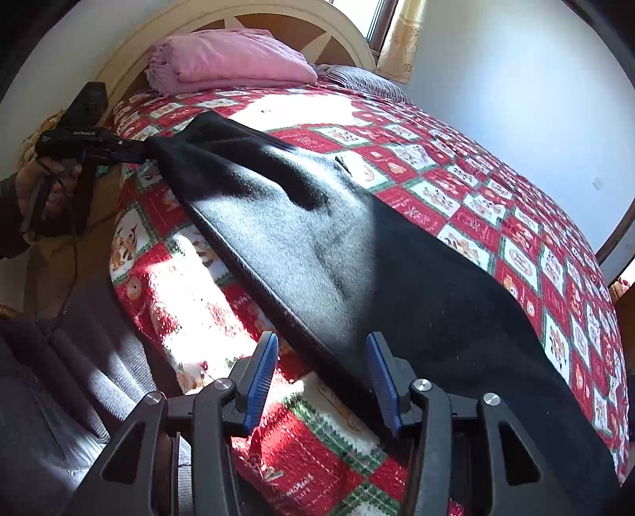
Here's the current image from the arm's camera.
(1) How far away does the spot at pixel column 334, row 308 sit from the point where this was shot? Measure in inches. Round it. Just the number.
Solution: 5
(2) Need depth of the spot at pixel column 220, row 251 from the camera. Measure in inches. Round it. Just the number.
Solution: 6
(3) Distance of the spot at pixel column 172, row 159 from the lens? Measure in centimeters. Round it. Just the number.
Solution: 18
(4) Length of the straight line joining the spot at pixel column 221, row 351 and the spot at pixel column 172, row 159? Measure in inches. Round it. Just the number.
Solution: 7
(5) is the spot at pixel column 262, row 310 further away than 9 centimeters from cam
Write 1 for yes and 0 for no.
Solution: 1
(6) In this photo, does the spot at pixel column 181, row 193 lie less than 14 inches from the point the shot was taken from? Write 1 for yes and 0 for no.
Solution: 1
